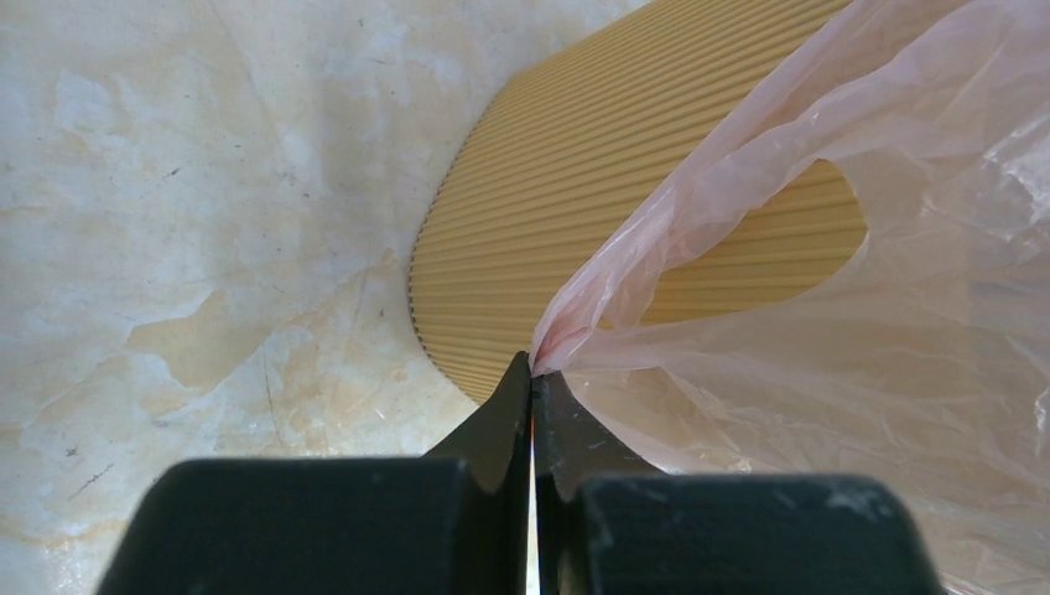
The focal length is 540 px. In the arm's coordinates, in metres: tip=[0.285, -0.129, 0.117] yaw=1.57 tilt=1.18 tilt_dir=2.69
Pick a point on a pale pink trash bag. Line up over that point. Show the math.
Pale pink trash bag: pixel (867, 311)
Spot straight below the gripper: (350, 362)
Gap right in the picture ~ 0.036 m
Gap up in the picture ~ 0.013 m
Picture right, in the arm's axes = (cos(yaw), sin(yaw)) = (cos(1.57), sin(1.57)) = (0.001, 1.000)
Picture up, in the arm's axes = (-sin(yaw), cos(yaw)) = (-1.000, 0.001)
Move = gap right * picture right + gap up * picture up = 0.036 * (0.001, 1.000) + 0.013 * (-1.000, 0.001) = (-0.013, 0.036) m
Target = tip + move = (0.285, -0.129) + (-0.013, 0.036) = (0.272, -0.093) m
Distance to move = sqrt((-0.013)**2 + 0.036**2) = 0.038 m
Lined up already (within 0.02 m)? 0.038 >= 0.02, so no
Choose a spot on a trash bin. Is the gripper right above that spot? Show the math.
Trash bin: pixel (596, 163)
Spot straight below the gripper: (350, 362)
Gap right in the picture ~ 0.033 m
Gap up in the picture ~ 0.068 m
Picture right, in the arm's axes = (cos(yaw), sin(yaw)) = (cos(1.57), sin(1.57)) = (0.001, 1.000)
Picture up, in the arm's axes = (-sin(yaw), cos(yaw)) = (-1.000, 0.001)
Move = gap right * picture right + gap up * picture up = 0.033 * (0.001, 1.000) + 0.068 * (-1.000, 0.001) = (-0.068, 0.033) m
Target = tip + move = (0.285, -0.129) + (-0.068, 0.033) = (0.217, -0.096) m
Distance to move = sqrt((-0.068)**2 + 0.033**2) = 0.076 m
Lined up (within 0.02 m)? 0.076 >= 0.02, so no
